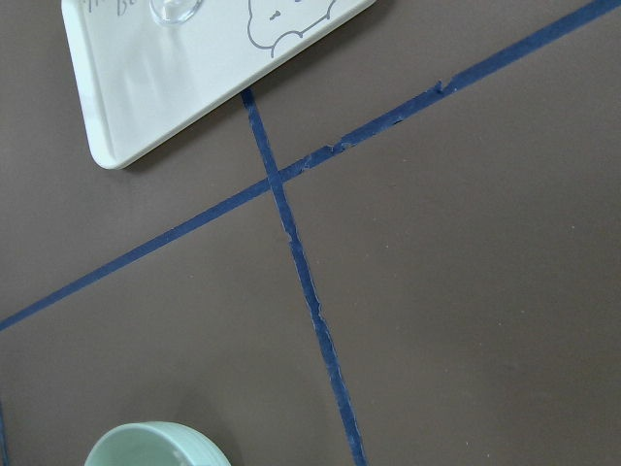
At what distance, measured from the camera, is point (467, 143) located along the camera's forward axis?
0.271m

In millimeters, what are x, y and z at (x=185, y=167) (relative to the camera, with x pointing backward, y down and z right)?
(-376, -54, -106)

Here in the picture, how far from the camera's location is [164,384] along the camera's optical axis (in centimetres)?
37.1

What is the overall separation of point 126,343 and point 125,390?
0.041 meters

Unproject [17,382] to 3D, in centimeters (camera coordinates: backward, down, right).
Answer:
(-46.7, 15.8, -30.7)

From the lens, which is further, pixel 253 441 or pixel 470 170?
pixel 253 441

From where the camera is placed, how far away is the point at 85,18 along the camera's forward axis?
0.454 m

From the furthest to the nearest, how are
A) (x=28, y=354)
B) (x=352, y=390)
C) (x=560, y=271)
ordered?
(x=28, y=354)
(x=352, y=390)
(x=560, y=271)

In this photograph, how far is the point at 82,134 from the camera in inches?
17.51

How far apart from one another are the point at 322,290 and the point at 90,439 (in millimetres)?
275

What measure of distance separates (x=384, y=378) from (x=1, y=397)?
1.426 feet

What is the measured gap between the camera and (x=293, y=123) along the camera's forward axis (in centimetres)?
32.9

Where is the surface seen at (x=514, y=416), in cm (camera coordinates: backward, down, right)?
(-24.9, 10.3, 11.3)

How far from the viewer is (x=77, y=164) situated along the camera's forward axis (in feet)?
1.462

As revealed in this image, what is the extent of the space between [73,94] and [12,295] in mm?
225

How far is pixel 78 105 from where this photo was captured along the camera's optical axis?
17.78 inches

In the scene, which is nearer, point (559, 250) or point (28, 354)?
point (559, 250)

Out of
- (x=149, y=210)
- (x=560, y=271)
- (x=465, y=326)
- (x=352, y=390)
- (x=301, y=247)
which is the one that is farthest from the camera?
(x=149, y=210)

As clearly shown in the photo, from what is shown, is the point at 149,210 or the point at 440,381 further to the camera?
the point at 149,210

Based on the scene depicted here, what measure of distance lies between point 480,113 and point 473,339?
134 mm

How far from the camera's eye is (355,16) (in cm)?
31.2

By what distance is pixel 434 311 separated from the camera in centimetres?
27.3
